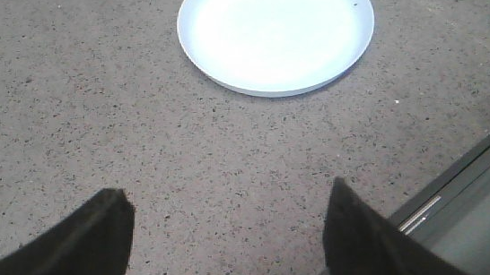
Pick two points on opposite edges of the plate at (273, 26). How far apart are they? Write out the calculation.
Physical span ≈ 18.2 cm
Edges: (177, 25), (372, 25)
Span in the image = 372 − 177 = 195 px
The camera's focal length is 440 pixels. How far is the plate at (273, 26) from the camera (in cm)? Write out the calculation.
Depth = focal length × physical span ÷ span in the image = 440 × 18.2 ÷ 195 = 41.1 cm
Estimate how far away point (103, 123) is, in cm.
38.5
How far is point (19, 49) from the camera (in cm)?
44.6
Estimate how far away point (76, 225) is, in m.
0.092
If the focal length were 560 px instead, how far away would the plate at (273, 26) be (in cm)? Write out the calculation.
Depth = focal length × physical span ÷ span in the image = 560 × 18.2 ÷ 195 = 52.3 cm
